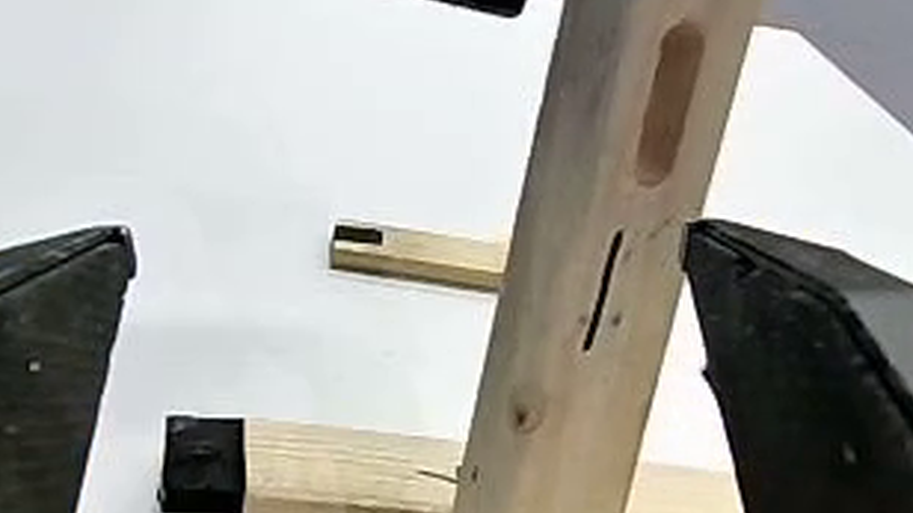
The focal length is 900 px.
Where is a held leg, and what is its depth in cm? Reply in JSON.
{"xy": [650, 40], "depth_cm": 17.3}
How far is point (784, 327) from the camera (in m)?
0.08
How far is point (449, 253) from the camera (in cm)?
42.7
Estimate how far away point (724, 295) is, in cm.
9.3
